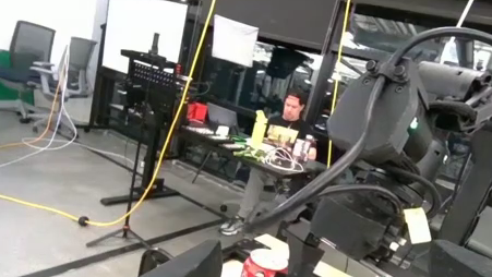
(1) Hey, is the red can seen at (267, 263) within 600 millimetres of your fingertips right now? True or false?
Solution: true
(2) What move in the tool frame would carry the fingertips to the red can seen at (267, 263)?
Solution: left 43 millimetres, down 201 millimetres, forward 323 millimetres
